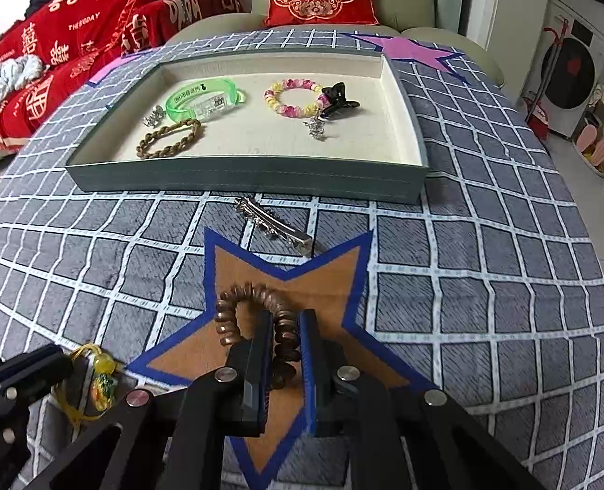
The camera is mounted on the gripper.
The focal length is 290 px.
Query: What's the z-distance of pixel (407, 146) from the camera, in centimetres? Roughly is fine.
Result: The camera is 20 centimetres from pixel (407, 146).
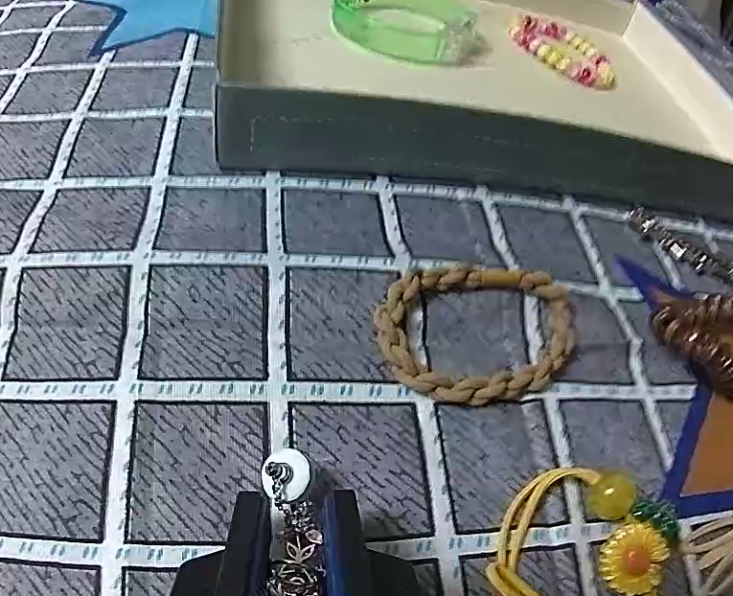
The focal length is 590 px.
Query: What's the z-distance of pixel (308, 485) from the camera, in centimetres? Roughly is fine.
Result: The camera is 13 centimetres from pixel (308, 485).
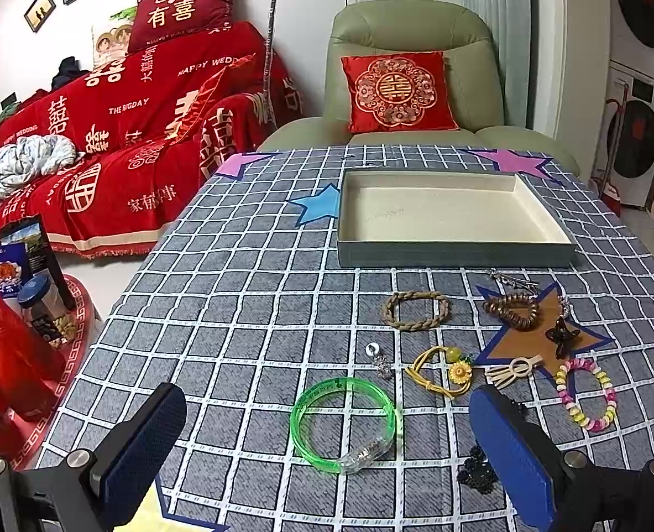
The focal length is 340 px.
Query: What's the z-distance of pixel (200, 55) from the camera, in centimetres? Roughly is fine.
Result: The camera is 144 centimetres from pixel (200, 55).
